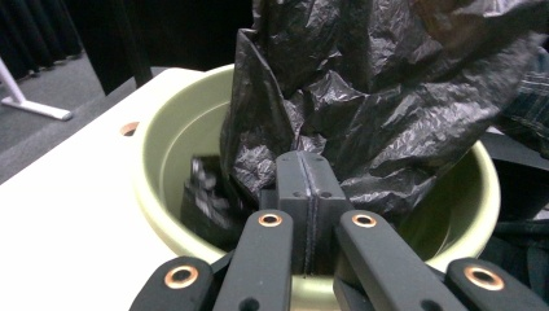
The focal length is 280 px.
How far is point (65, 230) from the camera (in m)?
0.345
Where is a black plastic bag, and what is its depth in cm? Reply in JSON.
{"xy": [376, 80], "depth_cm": 14.2}
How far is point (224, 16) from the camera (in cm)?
131.1
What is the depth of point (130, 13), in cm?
140.7
